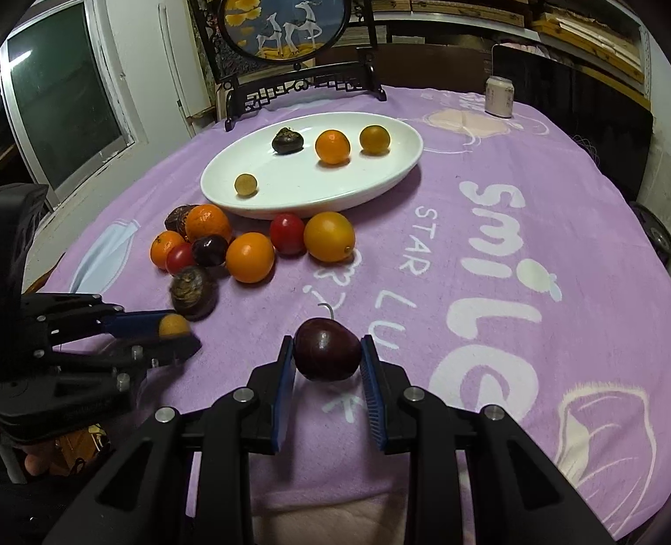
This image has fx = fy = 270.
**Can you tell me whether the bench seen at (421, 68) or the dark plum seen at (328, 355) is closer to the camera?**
The dark plum

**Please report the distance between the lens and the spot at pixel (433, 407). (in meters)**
0.068 m

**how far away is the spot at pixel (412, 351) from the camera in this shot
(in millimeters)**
144 mm

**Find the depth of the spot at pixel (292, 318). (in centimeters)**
17.0 cm

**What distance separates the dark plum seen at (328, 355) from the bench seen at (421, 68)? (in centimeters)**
131.8 cm

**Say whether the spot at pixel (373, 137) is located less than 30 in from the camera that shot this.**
Yes

